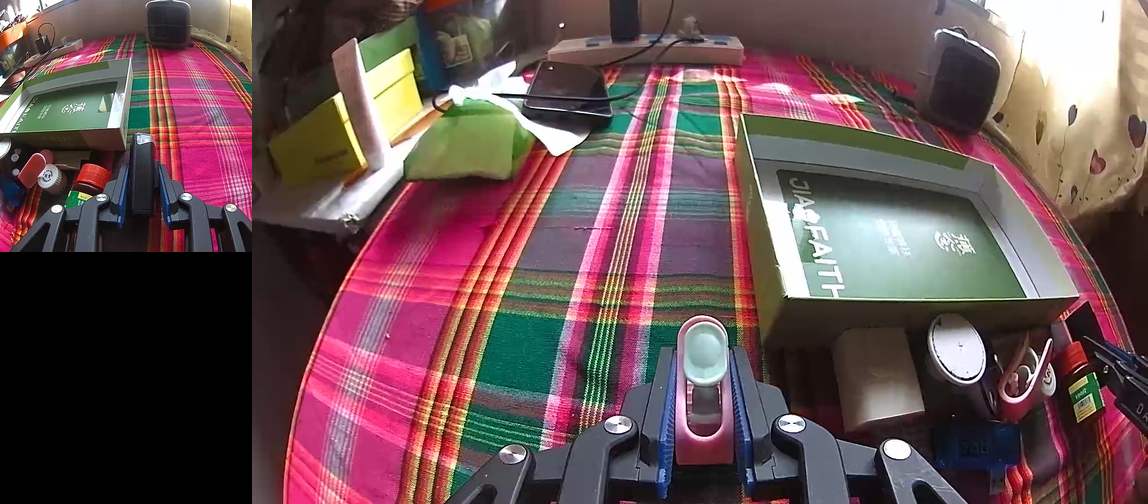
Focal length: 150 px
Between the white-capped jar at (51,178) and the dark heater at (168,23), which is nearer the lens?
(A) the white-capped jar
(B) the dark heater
(A) the white-capped jar
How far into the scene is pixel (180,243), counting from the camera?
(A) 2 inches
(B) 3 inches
(B) 3 inches
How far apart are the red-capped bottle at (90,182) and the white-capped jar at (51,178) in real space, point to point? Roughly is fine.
2 inches
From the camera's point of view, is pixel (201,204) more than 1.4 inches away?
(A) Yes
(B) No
(A) Yes
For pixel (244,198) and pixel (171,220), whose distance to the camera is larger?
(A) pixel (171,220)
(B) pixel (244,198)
(B) pixel (244,198)
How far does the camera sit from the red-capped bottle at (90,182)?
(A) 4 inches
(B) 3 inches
(A) 4 inches
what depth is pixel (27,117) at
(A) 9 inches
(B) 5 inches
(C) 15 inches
(A) 9 inches
